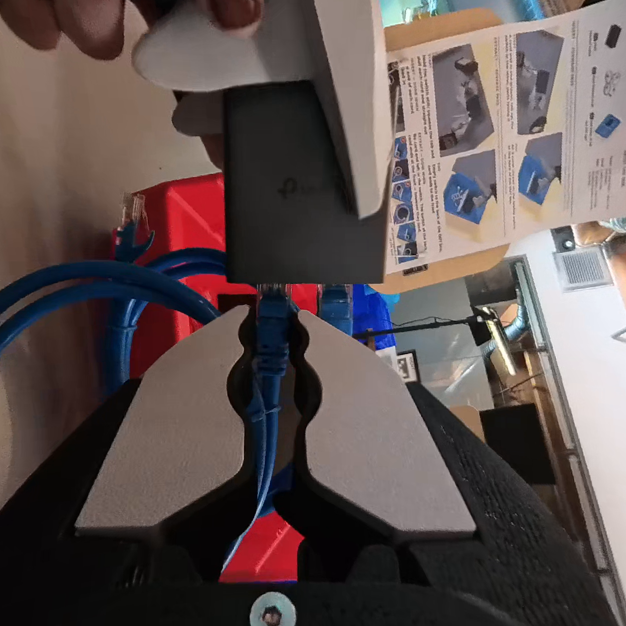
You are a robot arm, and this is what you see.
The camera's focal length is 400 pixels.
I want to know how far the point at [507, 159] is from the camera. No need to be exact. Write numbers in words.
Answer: Sixty-two centimetres.
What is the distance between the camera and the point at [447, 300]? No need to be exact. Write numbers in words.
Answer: Four hundred twenty-four centimetres.
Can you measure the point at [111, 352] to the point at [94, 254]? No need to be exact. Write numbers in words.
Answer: Ten centimetres.
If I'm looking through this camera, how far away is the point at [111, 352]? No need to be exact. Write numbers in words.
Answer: Fifteen centimetres.
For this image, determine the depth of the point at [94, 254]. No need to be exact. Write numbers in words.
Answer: Twenty-two centimetres.
